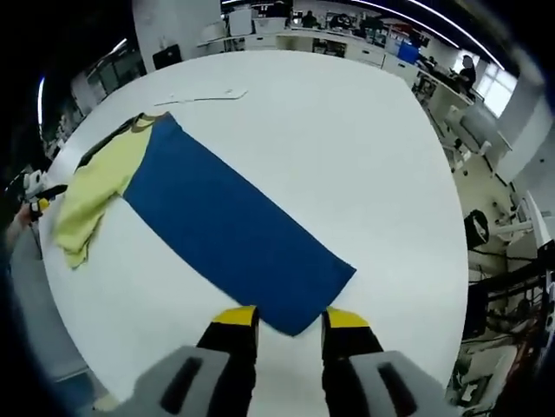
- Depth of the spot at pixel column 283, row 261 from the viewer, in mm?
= 172
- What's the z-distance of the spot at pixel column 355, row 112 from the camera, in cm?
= 30.8
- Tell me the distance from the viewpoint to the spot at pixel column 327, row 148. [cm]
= 24.9
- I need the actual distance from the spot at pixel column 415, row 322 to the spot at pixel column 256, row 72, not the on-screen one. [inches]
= 26.7
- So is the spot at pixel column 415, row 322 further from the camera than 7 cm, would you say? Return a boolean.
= true
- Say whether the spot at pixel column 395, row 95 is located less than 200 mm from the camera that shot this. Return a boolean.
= false
